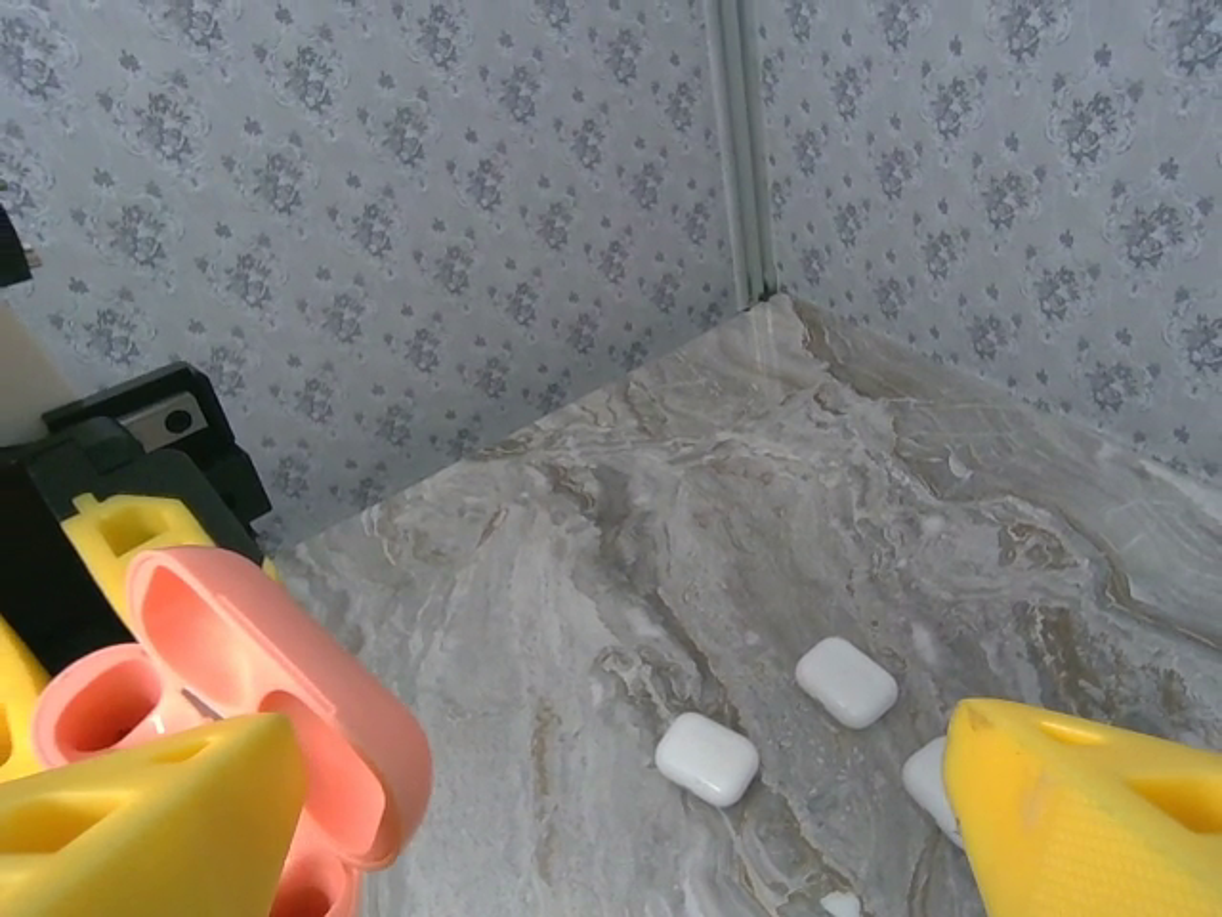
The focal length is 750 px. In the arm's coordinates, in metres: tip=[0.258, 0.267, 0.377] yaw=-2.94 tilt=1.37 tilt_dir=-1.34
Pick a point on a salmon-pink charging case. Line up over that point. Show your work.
Salmon-pink charging case: pixel (222, 631)
Spot straight below the gripper: below the picture
Error right in the picture: about -0.061 m
Error up in the picture: about 0.023 m
Picture right, in the arm's axes = (cos(yaw), sin(yaw)) = (cos(-2.94), sin(-2.94)) = (-0.980, -0.200)
Picture up, in the arm's axes = (-sin(yaw), cos(yaw)) = (0.200, -0.980)
Move = error right * picture right + error up * picture up = -0.061 * (-0.980, -0.200) + 0.023 * (0.200, -0.980) = (0.064, -0.010) m
Goal = tip + move = (0.258, 0.267) + (0.064, -0.010) = (0.322, 0.257) m
Length of the move = sqrt(0.064^2 + (-0.010)^2) = 0.065 m
Lined up before the move (within 0.02 m)? 0.065 >= 0.02, so no
